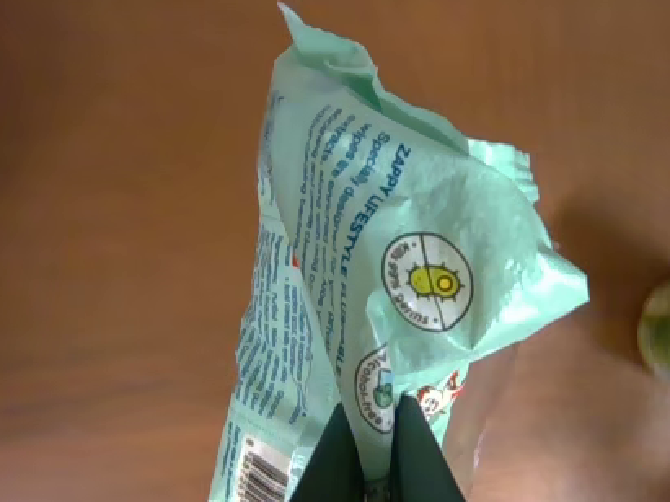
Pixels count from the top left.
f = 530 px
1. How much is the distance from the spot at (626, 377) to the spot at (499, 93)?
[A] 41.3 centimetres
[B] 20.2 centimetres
[B] 20.2 centimetres
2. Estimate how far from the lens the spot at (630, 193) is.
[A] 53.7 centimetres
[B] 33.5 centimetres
[B] 33.5 centimetres
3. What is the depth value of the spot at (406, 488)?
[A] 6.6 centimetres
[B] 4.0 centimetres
[A] 6.6 centimetres
